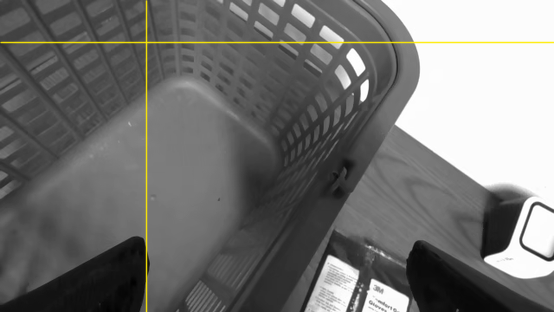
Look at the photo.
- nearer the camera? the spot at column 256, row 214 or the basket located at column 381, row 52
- the basket located at column 381, row 52
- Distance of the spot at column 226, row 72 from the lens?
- 40.6 centimeters
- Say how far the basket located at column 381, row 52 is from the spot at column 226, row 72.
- 23.9 centimeters
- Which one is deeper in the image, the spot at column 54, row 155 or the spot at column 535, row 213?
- the spot at column 535, row 213
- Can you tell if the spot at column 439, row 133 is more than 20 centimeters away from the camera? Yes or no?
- yes
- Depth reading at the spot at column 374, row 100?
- 21.6 centimeters
